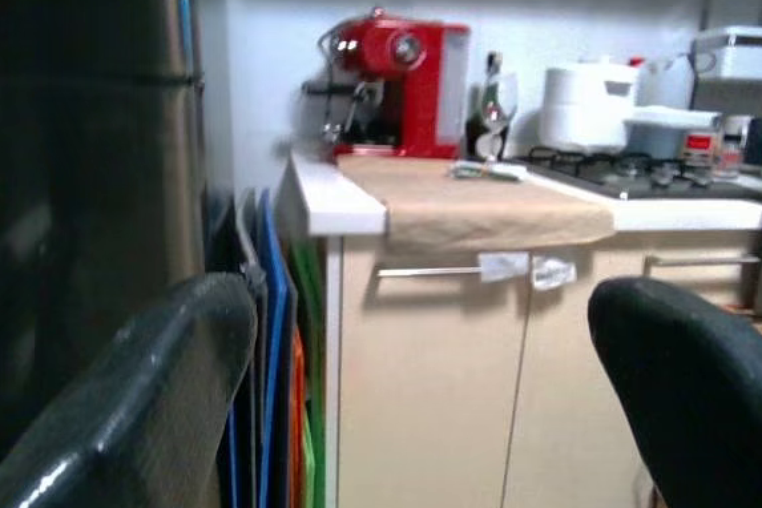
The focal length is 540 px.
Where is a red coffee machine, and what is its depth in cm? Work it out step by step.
Location: (406, 64)
Edge pixels: (382, 155), (388, 16)
Size in pixels = √((388 − 382)² + (155 − 16)²) = 139 px
Real size ≈ 24.4 cm
Distance = focal length × real size ÷ size in pixels = 540 × 24.4 ÷ 139 = 94.8 cm
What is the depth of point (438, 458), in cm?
80.7
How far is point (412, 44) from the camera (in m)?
0.956
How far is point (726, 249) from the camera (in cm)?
84.2
